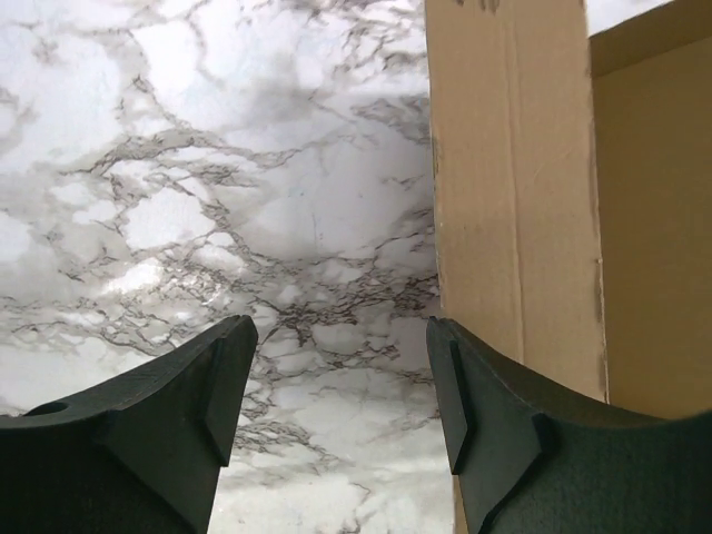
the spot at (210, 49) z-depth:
310 mm.
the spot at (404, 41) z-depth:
343 mm.
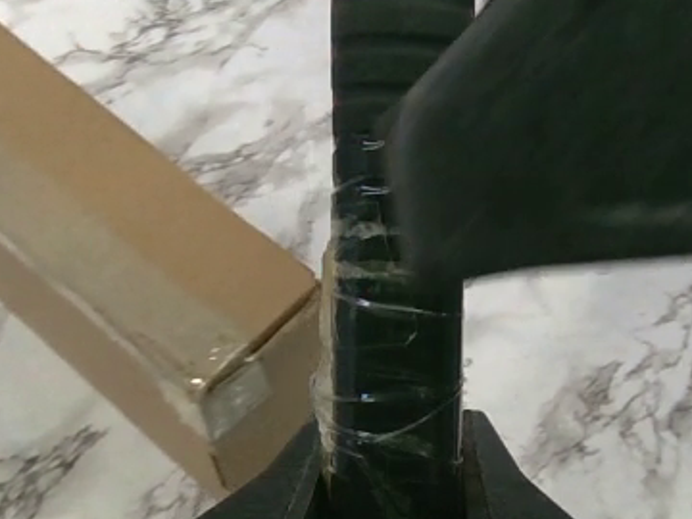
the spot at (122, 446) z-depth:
415 mm.
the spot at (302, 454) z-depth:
115 mm.
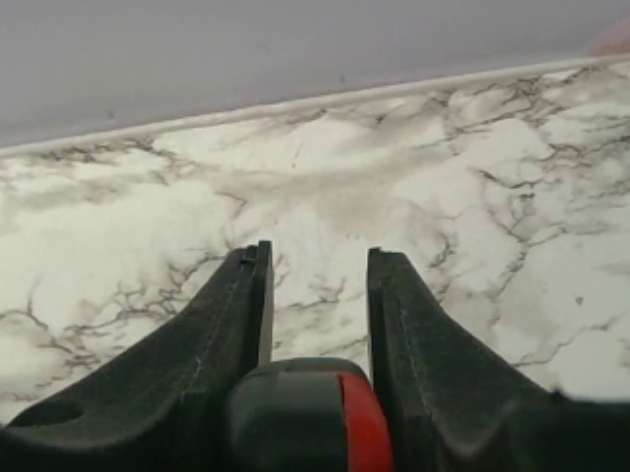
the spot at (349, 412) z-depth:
88 mm.
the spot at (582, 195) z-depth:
368 mm.
